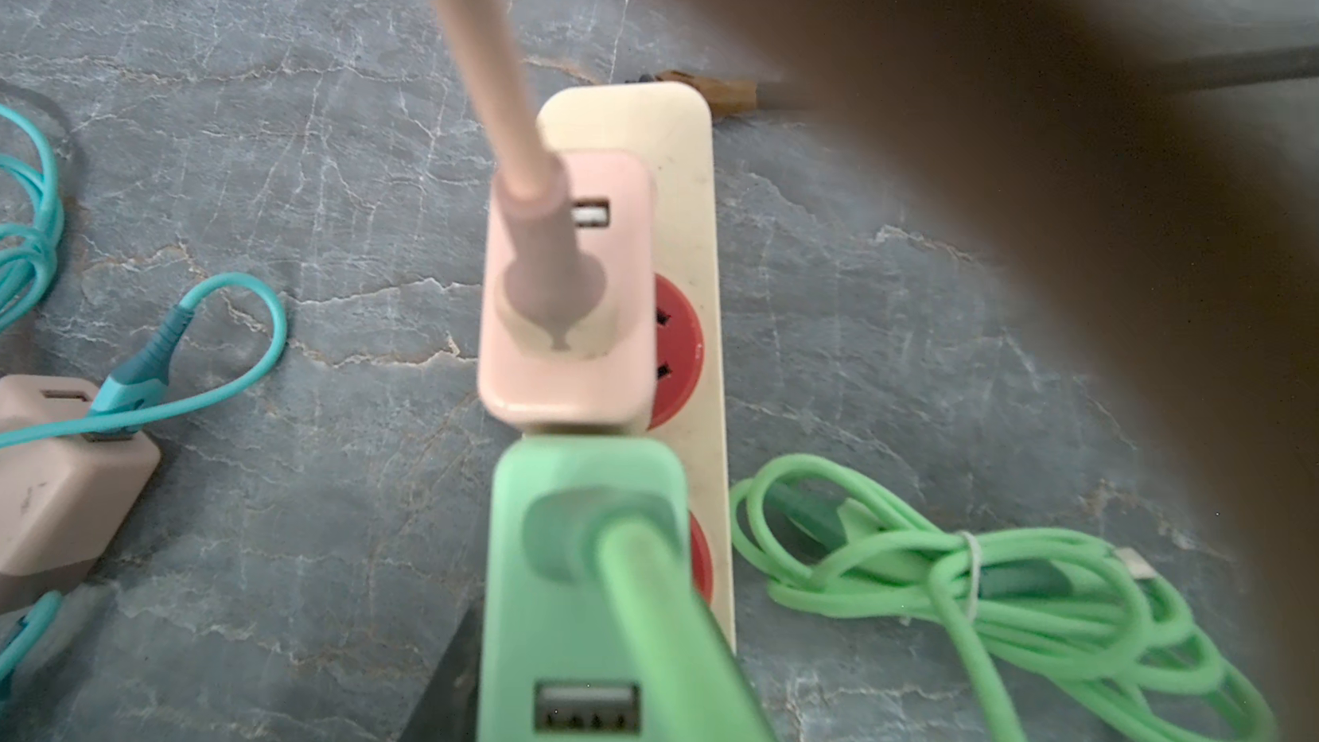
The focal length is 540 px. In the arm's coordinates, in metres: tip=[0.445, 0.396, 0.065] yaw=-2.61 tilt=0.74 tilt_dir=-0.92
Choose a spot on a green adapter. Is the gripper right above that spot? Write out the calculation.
Green adapter: at (531, 738)
Where the gripper would land: (588, 621)
Error right in the picture ~ -0.004 m
Error up in the picture ~ -0.005 m
Picture right, in the arm's axes = (cos(yaw), sin(yaw)) = (cos(-2.61), sin(-2.61)) = (-0.862, -0.507)
Picture up, in the arm's axes = (-sin(yaw), cos(yaw)) = (0.507, -0.862)
Move = error right * picture right + error up * picture up = -0.004 * (-0.862, -0.507) + (-0.005) * (0.507, -0.862) = (0.001, 0.006) m
Target = tip + move = (0.445, 0.396) + (0.001, 0.006) = (0.446, 0.402) m
Distance to move = sqrt(0.001**2 + 0.006**2) = 0.006 m
Lined up (within 0.02 m)? 0.006 < 0.02, so yes
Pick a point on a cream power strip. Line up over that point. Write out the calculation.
Cream power strip: at (652, 122)
Where the gripper would land: (588, 621)
Error right in the picture ~ 0.014 m
Error up in the picture ~ 0.102 m
Picture right, in the arm's axes = (cos(yaw), sin(yaw)) = (cos(-2.61), sin(-2.61)) = (-0.862, -0.507)
Picture up, in the arm's axes = (-sin(yaw), cos(yaw)) = (0.507, -0.862)
Move = error right * picture right + error up * picture up = 0.014 * (-0.862, -0.507) + 0.102 * (0.507, -0.862) = (0.040, -0.095) m
Target = tip + move = (0.445, 0.396) + (0.040, -0.095) = (0.485, 0.301) m
Distance to move = sqrt(0.040**2 + (-0.095)**2) = 0.103 m
Lined up before moving (within 0.02 m)? 0.103 >= 0.02, so no
